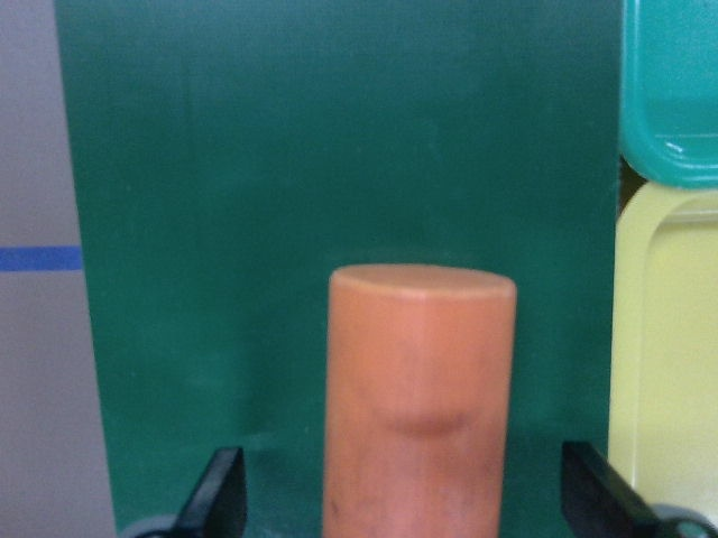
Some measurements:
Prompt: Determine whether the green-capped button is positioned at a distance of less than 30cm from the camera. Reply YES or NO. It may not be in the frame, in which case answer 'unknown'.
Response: unknown

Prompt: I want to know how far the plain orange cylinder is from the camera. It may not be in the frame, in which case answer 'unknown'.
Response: About 12.6cm

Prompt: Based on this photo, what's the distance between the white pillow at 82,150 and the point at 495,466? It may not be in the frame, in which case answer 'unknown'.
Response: unknown

